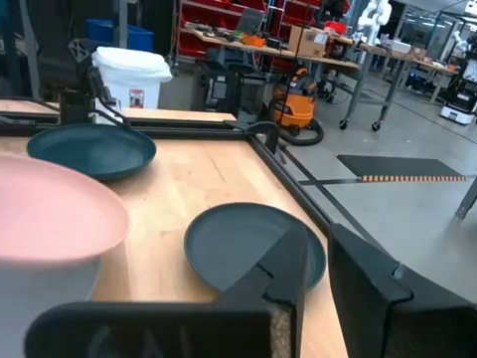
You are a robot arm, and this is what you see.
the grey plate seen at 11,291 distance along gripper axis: 158 mm
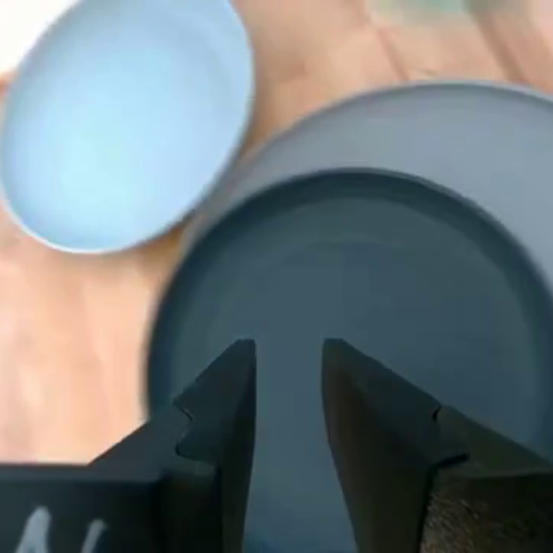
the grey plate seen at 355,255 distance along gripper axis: 149 mm
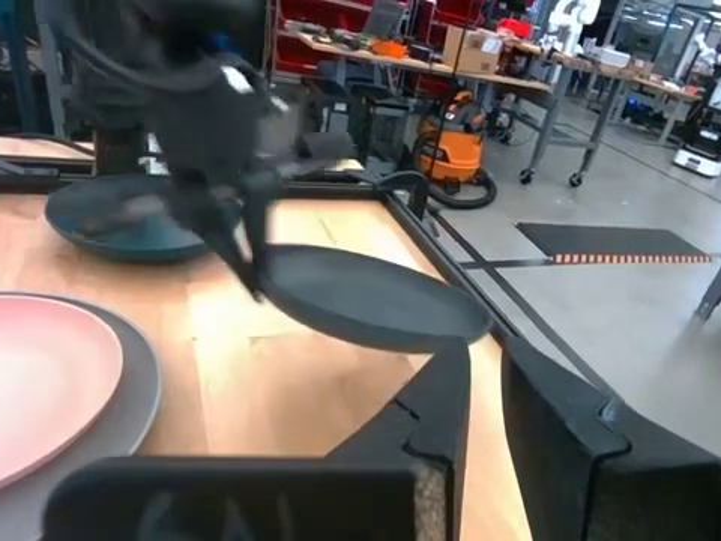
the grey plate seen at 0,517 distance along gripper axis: 105 mm
